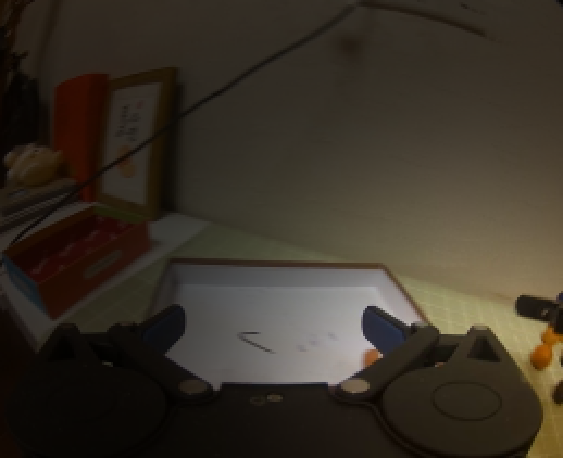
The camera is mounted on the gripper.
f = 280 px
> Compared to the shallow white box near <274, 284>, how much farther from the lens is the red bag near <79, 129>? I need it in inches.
6.2
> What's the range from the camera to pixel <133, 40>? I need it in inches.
20.3
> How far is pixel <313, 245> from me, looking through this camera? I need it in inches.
21.2
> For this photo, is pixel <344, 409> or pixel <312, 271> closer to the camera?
pixel <344, 409>
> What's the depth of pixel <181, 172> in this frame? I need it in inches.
23.4
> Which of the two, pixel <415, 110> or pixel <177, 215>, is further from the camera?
pixel <177, 215>
